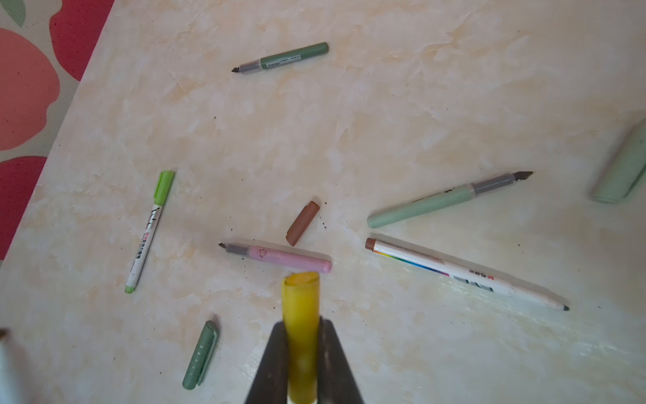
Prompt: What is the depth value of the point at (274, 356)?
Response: 3.0 in.

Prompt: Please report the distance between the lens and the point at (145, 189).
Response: 13.5 in.

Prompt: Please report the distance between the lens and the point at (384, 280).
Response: 9.3 in.

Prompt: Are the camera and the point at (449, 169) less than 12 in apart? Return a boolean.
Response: True

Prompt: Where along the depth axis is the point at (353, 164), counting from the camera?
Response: 10.2 in.

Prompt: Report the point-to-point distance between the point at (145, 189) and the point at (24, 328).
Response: 10.4 in.

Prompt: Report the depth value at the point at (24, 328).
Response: 14.7 in.

